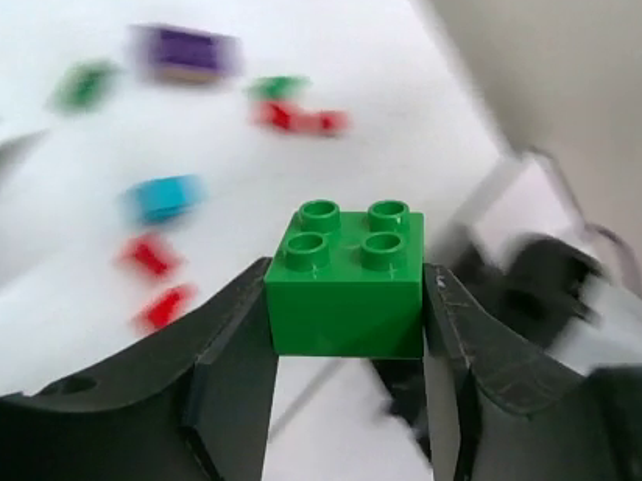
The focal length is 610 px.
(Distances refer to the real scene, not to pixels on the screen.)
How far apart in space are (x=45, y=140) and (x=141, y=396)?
0.355 metres

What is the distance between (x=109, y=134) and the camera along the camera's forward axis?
1.341 ft

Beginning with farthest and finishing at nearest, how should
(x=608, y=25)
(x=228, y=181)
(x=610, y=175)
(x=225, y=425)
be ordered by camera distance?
(x=610, y=175) → (x=608, y=25) → (x=228, y=181) → (x=225, y=425)

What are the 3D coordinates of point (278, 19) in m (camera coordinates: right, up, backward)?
(-0.037, 0.191, -0.521)

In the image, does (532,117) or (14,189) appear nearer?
(14,189)

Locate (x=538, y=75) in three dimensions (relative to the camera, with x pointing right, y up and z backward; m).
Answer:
(0.259, 0.197, -0.699)

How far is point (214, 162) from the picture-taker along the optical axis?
0.452 metres

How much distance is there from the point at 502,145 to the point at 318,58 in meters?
0.266

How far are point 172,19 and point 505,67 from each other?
43.0 cm

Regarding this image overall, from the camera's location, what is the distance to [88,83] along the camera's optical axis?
405mm

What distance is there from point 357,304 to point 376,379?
15.04 inches

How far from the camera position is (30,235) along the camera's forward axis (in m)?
0.367

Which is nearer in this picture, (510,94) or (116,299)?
(116,299)

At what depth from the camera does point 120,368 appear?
0.282 feet

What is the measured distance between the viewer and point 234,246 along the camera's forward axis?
44.7cm

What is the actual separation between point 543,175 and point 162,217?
1.623 ft

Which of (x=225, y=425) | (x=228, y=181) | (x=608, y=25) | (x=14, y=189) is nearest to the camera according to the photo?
(x=225, y=425)

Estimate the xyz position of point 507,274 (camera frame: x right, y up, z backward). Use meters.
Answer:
(0.141, -0.026, -0.453)

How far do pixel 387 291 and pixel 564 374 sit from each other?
0.163 ft

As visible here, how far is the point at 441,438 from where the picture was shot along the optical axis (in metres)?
0.096

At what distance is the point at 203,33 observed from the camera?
0.445 meters

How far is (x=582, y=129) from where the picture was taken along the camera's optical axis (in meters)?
0.701

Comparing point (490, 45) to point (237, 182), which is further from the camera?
point (490, 45)
